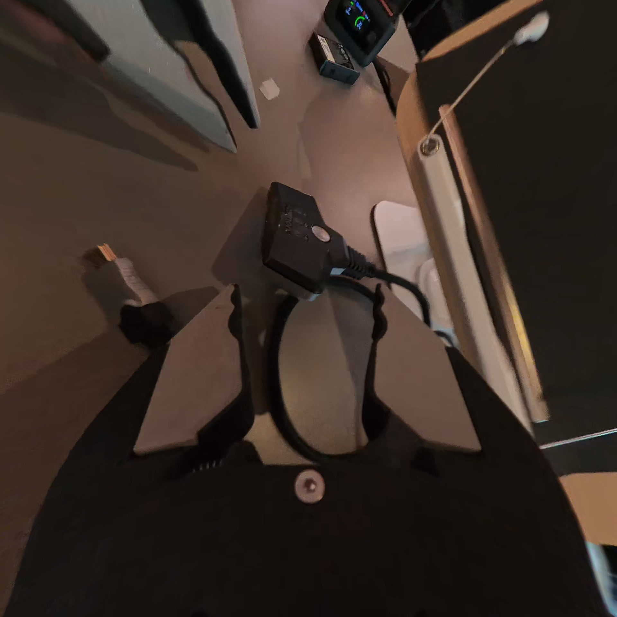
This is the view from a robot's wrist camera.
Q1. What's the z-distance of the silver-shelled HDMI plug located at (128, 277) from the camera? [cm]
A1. roughly 12.1cm

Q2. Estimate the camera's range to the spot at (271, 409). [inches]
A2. roughly 6.5in

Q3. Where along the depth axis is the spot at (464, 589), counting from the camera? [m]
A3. roughly 0.038m

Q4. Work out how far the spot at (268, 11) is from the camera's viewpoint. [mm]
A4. roughly 250mm

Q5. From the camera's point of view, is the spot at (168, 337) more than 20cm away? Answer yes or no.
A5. no

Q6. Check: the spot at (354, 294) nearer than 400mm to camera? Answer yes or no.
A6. yes

